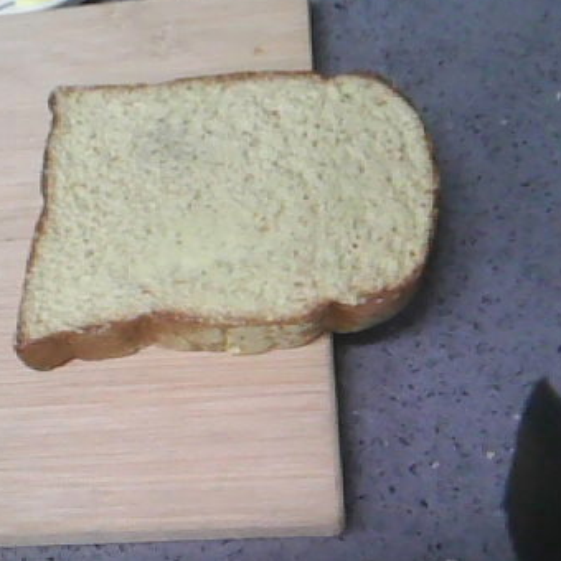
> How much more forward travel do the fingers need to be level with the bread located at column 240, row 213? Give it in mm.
169 millimeters
